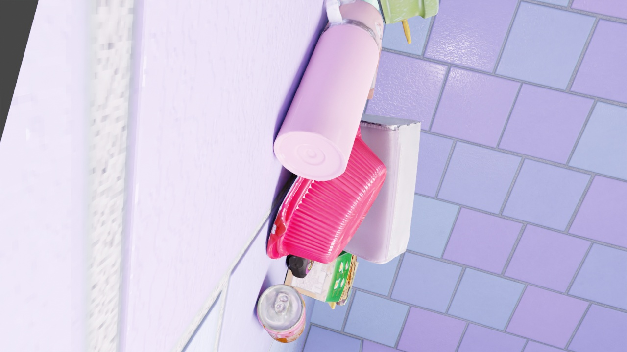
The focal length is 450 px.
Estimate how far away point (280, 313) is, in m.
0.554
